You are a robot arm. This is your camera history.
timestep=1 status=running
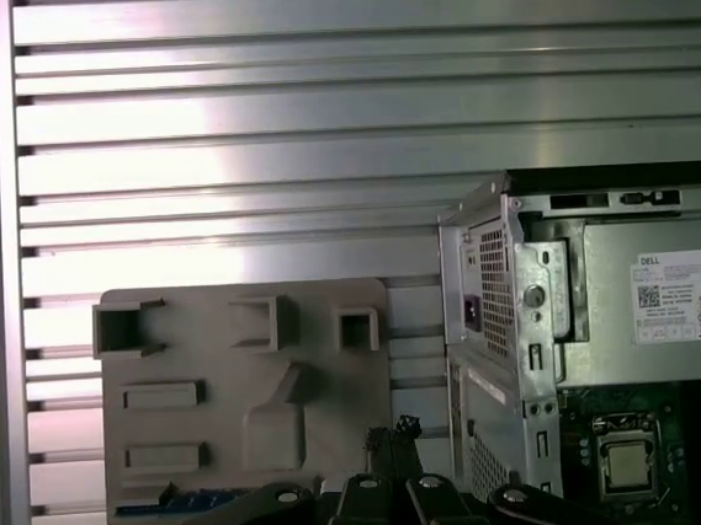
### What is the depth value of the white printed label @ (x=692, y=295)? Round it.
around 9 inches

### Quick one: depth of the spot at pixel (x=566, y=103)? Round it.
around 15 inches

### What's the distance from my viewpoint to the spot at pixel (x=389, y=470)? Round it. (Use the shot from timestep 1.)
around 5 inches

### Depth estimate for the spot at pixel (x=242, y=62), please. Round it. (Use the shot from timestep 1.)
around 15 inches

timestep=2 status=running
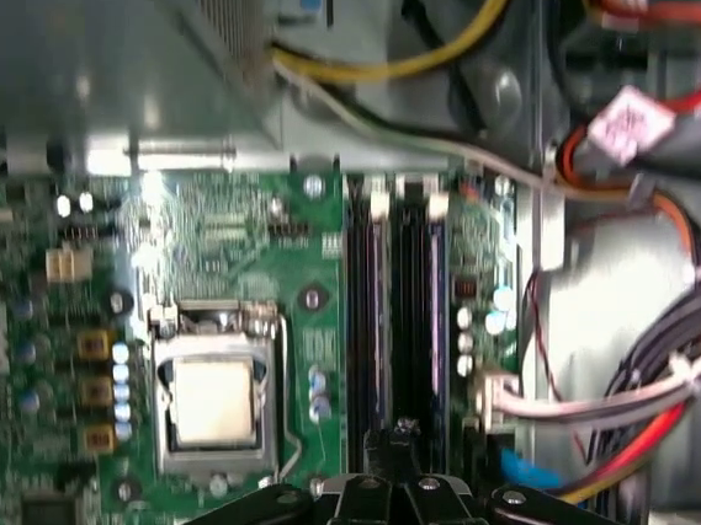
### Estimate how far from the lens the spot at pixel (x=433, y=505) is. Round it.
around 4 inches

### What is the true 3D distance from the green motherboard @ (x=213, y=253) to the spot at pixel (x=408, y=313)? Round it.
around 3 inches

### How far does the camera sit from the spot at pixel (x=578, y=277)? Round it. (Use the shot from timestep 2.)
around 8 inches

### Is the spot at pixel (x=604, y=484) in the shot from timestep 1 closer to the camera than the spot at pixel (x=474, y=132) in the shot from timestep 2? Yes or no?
no

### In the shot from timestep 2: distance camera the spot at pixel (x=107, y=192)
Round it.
around 7 inches

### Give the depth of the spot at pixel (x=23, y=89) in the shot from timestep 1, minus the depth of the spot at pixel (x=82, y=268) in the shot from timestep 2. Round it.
8 inches

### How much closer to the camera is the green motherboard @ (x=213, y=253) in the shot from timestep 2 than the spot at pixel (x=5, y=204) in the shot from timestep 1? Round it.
8 inches

